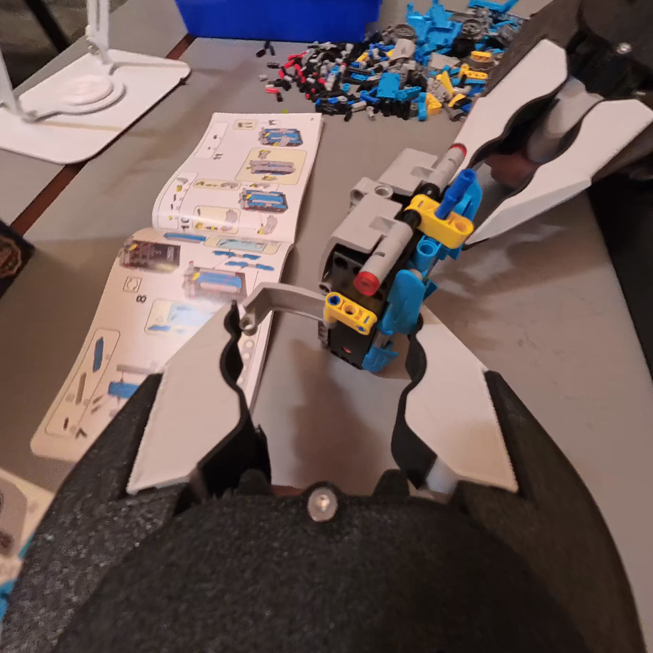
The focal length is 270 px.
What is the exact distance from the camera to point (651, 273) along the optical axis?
19.9cm

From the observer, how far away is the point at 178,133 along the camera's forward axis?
308 mm

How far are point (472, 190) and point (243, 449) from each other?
0.128 meters

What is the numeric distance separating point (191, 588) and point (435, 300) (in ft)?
0.679

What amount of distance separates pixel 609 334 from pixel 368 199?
215 millimetres

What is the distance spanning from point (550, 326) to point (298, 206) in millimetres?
217

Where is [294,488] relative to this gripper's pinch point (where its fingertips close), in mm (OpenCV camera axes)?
(-18, 107, 4)

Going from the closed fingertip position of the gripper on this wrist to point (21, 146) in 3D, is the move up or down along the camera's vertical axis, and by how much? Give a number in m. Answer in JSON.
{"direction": "up", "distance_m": 0.179}

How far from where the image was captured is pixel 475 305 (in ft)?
0.680

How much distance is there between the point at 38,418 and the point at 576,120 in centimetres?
37.4

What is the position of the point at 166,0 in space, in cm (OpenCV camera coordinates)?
(-28.0, -57.2, 48.0)

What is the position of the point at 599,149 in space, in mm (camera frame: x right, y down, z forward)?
(138, -90, 139)

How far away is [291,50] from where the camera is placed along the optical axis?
39.3 cm

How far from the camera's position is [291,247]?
22.6 cm

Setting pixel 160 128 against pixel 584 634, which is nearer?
pixel 584 634

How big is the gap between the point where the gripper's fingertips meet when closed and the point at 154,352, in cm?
12.7

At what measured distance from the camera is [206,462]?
2.45 inches

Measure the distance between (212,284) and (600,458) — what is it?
0.271 metres

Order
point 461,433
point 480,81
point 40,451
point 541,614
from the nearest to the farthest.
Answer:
point 541,614 < point 461,433 < point 40,451 < point 480,81

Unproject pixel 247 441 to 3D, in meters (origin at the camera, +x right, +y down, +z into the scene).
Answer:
(-0.021, 0.030, 0.072)

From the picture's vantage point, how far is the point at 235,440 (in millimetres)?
67

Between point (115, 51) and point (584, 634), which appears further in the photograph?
point (115, 51)

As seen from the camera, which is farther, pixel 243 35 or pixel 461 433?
pixel 243 35

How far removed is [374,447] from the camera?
0.166 m

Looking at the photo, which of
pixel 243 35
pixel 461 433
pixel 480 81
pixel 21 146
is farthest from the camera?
pixel 243 35

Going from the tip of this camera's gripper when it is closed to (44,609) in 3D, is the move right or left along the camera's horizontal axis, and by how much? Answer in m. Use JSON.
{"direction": "left", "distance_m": 0.044}

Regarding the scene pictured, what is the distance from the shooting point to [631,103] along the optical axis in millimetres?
137
